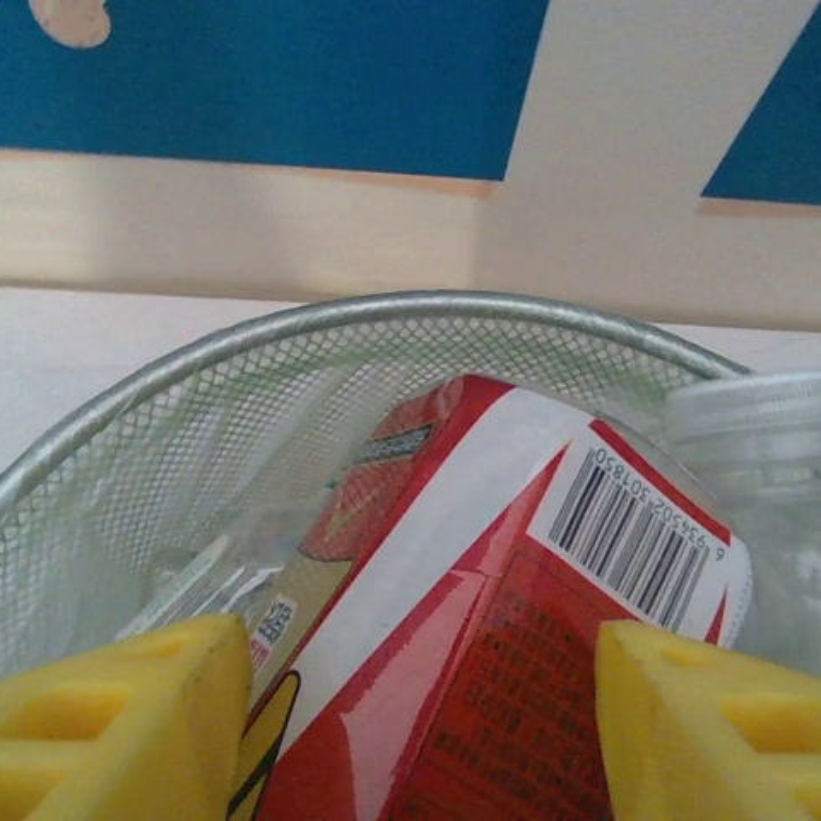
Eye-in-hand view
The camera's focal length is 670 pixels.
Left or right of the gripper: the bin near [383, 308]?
Left
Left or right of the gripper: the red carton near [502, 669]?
Right
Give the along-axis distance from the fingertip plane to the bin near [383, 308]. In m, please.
0.108 metres
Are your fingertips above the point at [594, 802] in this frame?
Yes
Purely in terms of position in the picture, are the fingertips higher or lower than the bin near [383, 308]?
Lower
